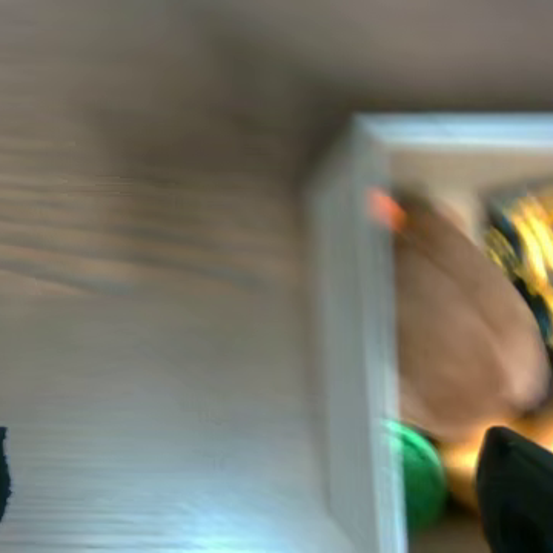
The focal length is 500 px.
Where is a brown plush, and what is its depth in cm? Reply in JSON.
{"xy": [472, 352], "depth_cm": 20.7}
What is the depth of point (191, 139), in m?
0.299
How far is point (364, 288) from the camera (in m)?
0.209
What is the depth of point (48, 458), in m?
0.269
